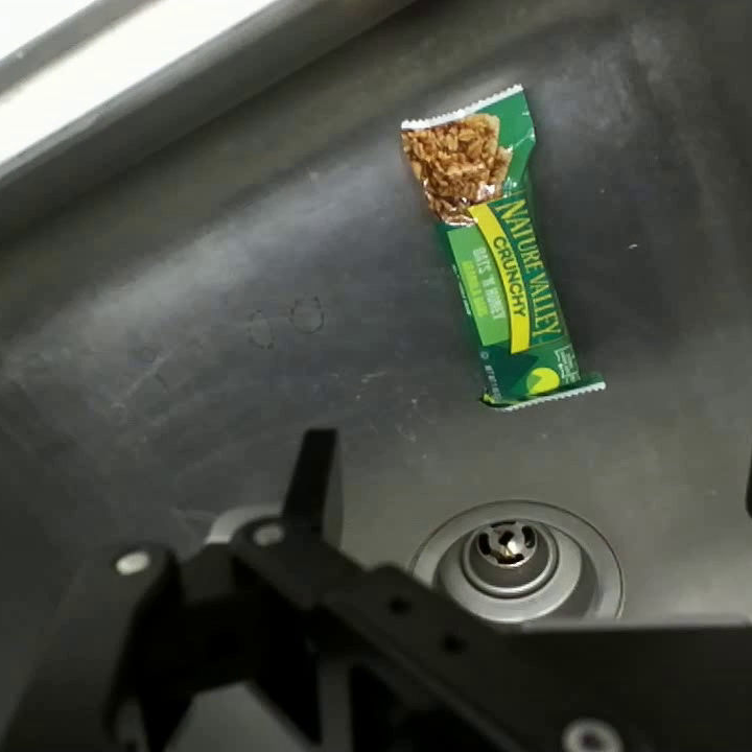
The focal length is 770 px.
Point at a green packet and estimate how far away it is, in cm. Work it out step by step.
Location: (471, 144)
Edge pixels: (460, 110), (551, 400)
Apparent span = √((551 − 460)² + (400 − 110)²) = 304 px
Real span ≈ 13.7 cm
Distance from the camera = focal length × real span ÷ apparent span = 770 × 13.7 ÷ 304 = 34.7 cm
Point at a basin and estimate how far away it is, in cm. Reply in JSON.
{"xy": [34, 390], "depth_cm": 36.3}
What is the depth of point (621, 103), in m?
0.314
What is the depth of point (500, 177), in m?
0.316
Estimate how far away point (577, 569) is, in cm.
42.3
